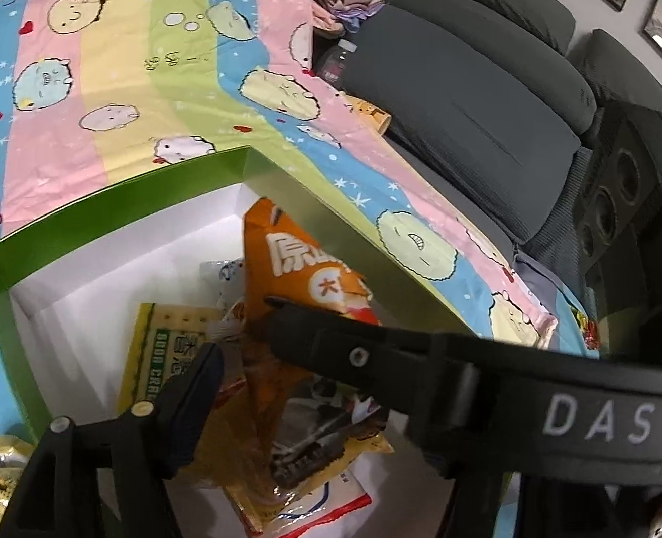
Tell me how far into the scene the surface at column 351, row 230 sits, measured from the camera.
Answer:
About 7.4 inches.
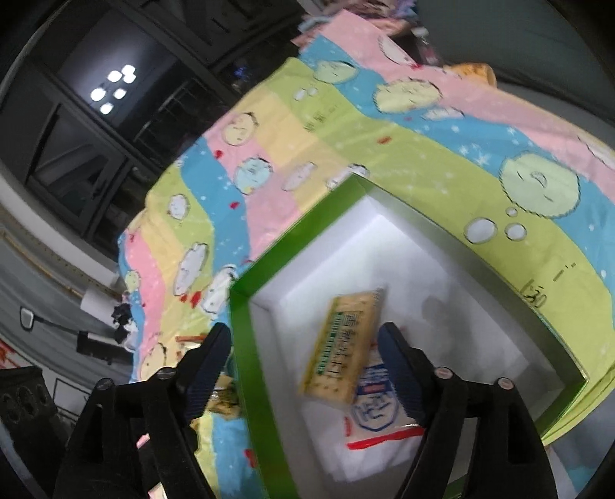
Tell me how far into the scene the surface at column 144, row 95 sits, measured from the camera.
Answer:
About 32.1 inches.
